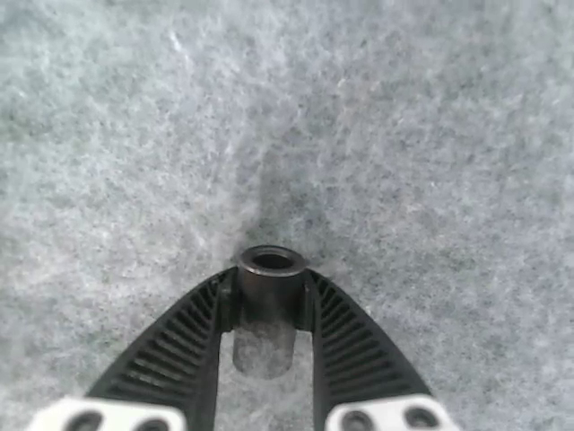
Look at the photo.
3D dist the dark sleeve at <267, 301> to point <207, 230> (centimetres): 3.3
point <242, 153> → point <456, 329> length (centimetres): 9.0
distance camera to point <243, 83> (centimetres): 12.0
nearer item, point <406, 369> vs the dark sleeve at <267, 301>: point <406, 369>
